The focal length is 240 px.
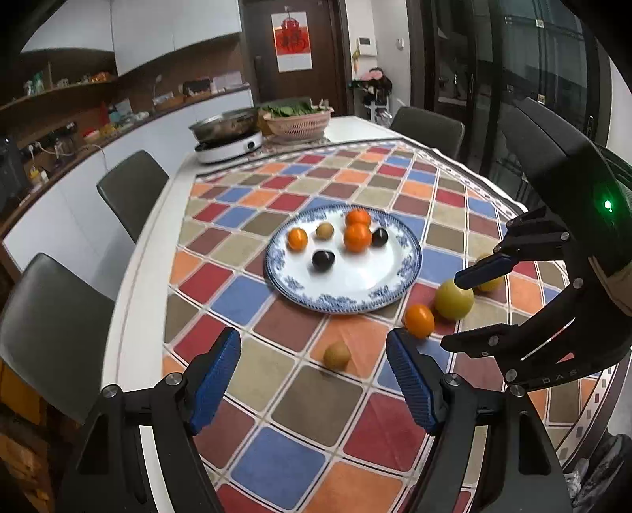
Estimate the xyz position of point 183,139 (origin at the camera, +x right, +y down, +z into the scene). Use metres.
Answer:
(-1.020, -1.008, 1.515)

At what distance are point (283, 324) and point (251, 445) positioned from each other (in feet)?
0.465

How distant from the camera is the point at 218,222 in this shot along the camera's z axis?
445 mm

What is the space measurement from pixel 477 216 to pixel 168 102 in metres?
2.177

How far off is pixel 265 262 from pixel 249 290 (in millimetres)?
44

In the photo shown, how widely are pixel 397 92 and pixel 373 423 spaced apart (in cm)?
234.7

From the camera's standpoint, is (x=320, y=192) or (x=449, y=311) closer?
(x=449, y=311)

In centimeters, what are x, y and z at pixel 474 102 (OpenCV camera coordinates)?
(108.4, -111.1, 107.0)

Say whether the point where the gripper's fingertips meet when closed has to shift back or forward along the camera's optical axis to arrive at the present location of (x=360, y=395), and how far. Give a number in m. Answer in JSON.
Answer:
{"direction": "forward", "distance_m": 0.076}

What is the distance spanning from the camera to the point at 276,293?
1.004 feet

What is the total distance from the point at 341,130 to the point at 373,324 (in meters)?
0.876

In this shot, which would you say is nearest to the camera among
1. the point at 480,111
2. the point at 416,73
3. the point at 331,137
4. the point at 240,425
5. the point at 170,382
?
the point at 170,382

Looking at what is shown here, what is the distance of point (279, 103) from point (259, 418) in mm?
1444

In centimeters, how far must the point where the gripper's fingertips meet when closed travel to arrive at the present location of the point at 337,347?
10.4

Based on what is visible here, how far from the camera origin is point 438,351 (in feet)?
0.743

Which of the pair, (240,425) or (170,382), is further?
(240,425)

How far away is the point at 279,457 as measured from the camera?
0.552 ft

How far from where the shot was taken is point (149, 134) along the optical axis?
1360mm

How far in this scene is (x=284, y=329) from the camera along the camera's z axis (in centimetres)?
26.9

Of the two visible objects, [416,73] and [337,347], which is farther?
[416,73]

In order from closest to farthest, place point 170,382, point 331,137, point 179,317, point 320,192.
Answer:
point 170,382
point 179,317
point 320,192
point 331,137

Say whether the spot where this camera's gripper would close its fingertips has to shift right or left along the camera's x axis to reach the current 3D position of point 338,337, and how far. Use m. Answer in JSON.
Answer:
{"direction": "right", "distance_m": 0.027}

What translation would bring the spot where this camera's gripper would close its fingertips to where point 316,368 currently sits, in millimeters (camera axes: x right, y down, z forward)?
(4, 67, 102)

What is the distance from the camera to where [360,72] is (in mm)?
1736

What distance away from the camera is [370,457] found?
0.162 m

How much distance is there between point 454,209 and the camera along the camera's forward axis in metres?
0.412

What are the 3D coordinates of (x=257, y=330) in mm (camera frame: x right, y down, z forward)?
(-65, 72, 270)
